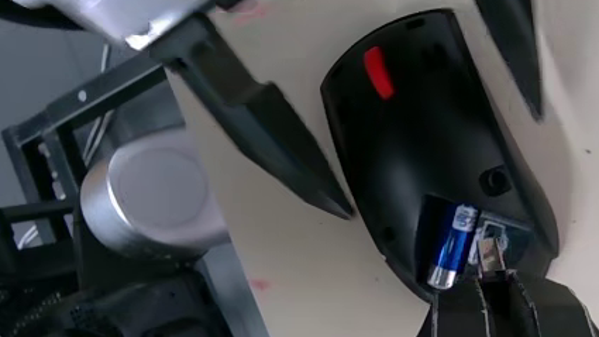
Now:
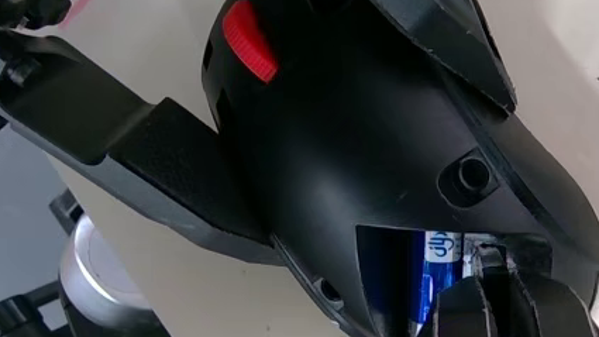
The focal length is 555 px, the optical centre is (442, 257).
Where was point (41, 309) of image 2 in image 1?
[14, 226]
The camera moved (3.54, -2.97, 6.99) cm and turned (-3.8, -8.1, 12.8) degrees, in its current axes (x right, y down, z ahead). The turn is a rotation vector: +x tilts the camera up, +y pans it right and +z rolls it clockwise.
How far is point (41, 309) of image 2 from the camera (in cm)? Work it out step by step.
In image 1: (14, 226)
Lens distortion: too large to triangulate
Depth by eye ≈ 50.0 cm
